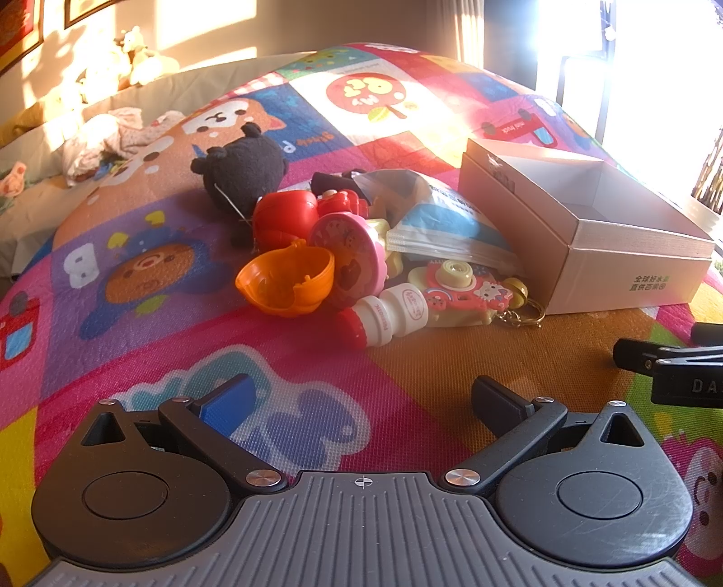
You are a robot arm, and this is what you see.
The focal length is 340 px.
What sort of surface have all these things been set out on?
They are on a brightly coloured cloth with patchwork-like cartoon patterns.
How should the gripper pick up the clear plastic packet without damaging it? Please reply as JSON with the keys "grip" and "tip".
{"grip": "gentle pinch", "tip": "Take it by an edge and lift slowly so the plastic doesn't tear."}
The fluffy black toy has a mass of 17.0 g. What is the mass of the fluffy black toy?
17.0 g
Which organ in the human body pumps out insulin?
The pancreas
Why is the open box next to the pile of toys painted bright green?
It isn't green; it's a pale beige-pink.
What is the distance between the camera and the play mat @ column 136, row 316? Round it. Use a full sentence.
The camera sees the play mat @ column 136, row 316 at a depth of 19 centimeters.
